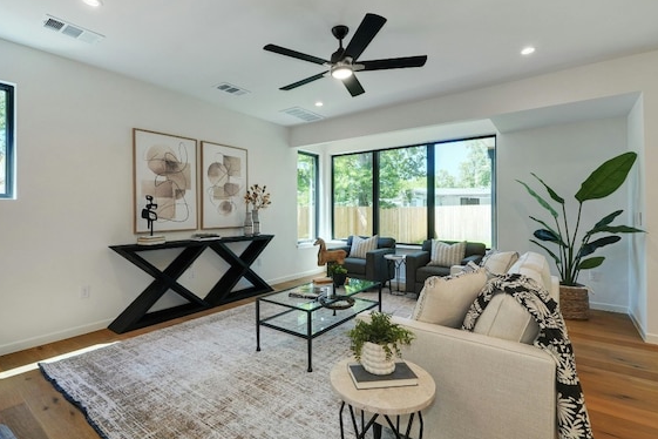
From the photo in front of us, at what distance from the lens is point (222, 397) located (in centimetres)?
218

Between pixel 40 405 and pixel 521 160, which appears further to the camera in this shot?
pixel 521 160

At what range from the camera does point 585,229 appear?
4.39 meters

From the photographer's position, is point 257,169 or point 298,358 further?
point 257,169

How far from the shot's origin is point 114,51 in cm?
290

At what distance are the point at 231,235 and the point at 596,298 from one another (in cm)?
501

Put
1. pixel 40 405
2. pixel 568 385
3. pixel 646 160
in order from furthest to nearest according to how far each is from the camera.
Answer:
1. pixel 646 160
2. pixel 40 405
3. pixel 568 385

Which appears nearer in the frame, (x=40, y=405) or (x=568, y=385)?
(x=568, y=385)

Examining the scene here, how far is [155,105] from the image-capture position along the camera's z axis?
149 inches

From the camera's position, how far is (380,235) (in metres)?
6.26

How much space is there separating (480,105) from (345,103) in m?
1.72

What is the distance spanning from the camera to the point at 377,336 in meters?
1.40

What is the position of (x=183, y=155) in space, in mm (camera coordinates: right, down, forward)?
(-1928, -846, 4098)

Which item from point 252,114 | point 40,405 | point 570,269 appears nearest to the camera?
point 40,405

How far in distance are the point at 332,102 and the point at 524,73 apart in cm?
226

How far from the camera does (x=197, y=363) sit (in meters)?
2.63

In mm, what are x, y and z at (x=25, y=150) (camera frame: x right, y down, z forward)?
(-2813, -635, 2794)

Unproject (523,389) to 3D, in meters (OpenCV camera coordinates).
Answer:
(0.79, 0.69, 1.37)

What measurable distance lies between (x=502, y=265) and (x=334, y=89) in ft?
8.77

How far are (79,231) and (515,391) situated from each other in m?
3.85

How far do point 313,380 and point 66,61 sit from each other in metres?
3.81

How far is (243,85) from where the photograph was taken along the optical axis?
3754 mm

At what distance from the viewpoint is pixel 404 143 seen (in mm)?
5857
